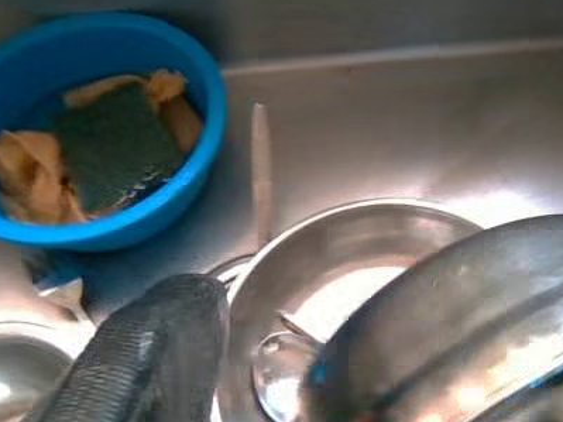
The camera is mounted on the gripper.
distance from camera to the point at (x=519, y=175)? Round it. 33 centimeters from the camera.
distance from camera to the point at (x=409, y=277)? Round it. 10 centimeters from the camera.
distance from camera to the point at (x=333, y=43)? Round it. 39 centimeters from the camera.
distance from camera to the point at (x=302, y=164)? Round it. 35 centimeters from the camera.
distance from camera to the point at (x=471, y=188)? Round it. 33 centimeters from the camera.
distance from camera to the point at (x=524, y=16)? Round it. 37 centimeters from the camera.
